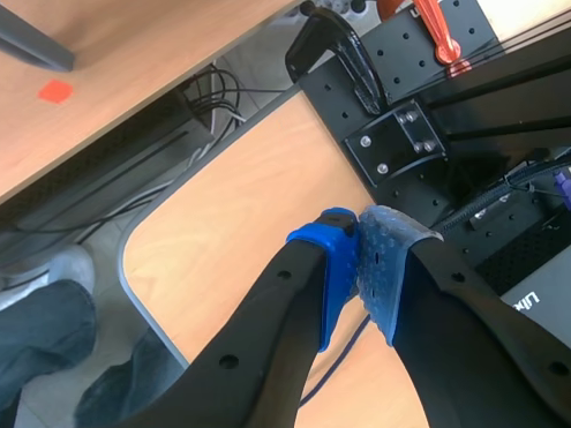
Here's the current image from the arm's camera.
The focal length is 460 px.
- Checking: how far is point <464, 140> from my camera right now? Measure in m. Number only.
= 0.34
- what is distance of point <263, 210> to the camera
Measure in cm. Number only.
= 43
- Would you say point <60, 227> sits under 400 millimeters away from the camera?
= no
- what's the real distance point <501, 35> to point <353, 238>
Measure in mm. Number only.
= 408
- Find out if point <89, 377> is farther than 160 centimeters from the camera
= no
